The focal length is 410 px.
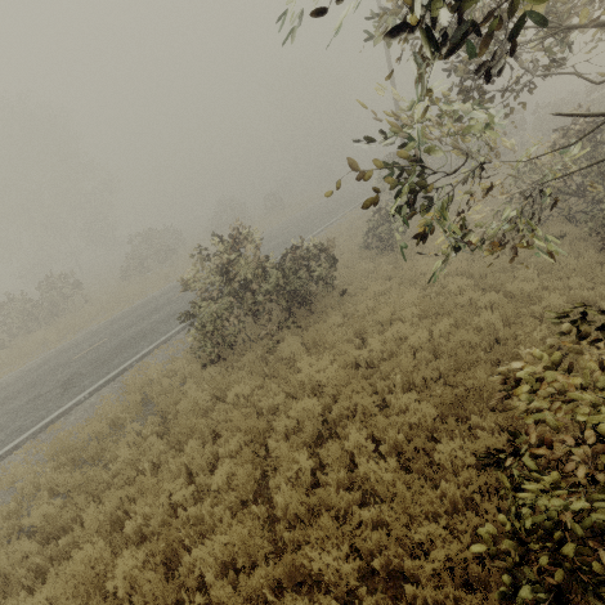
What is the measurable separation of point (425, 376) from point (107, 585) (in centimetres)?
598

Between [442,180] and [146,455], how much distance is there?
26.6 meters

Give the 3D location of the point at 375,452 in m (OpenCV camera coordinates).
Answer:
(1.21, 2.52, 6.91)

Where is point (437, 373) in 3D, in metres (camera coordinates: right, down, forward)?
(2.51, 1.35, 7.84)

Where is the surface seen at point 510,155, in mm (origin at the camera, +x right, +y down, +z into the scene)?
(14242, -10105, 29507)

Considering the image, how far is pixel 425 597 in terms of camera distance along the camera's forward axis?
14.4 feet

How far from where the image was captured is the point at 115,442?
9285 millimetres

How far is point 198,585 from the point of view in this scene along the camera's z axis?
5332 millimetres

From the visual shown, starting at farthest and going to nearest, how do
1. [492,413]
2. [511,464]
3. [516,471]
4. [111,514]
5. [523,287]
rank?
[523,287]
[111,514]
[492,413]
[511,464]
[516,471]

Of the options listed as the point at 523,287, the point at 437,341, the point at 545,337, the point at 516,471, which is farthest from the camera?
the point at 523,287

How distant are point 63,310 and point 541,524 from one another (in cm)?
2900

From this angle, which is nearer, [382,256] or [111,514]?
[111,514]

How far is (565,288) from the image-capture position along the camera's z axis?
9.79 metres

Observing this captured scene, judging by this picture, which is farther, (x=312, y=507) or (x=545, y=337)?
(x=545, y=337)

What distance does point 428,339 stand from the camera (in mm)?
9333

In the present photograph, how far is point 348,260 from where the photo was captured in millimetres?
16316

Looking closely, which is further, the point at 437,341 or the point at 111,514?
the point at 437,341

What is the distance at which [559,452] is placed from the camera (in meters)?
3.84

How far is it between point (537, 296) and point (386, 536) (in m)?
6.94
